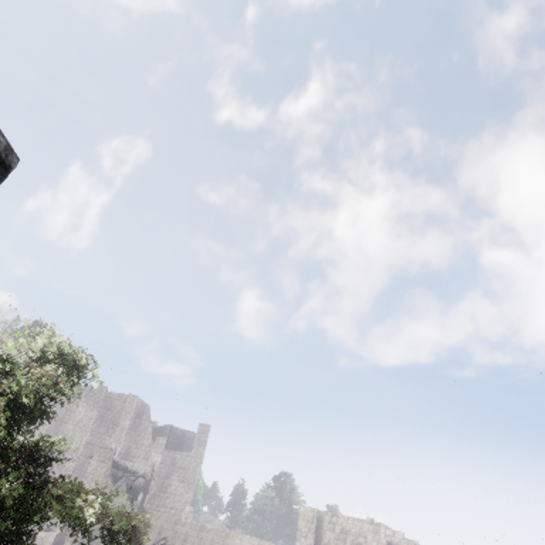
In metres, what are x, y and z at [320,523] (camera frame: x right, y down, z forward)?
(3.45, 18.50, 36.38)

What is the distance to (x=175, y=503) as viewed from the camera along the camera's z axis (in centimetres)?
5537

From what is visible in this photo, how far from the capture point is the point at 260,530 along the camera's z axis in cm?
7026

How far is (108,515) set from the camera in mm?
7617

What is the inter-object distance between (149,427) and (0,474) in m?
55.3

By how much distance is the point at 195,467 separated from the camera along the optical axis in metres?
57.4

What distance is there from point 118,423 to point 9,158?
61833 mm

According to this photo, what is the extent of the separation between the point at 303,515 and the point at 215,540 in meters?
6.84

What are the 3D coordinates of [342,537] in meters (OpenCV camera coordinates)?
(5.03, 19.09, 35.69)

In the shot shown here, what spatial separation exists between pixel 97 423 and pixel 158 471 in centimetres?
965

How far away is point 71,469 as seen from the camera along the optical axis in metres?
54.6

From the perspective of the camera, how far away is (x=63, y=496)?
732cm

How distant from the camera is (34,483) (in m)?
6.92

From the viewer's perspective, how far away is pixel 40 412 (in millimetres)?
8395

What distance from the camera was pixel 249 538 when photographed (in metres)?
36.2

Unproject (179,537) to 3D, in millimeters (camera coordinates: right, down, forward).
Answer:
(-7125, 19632, 36172)
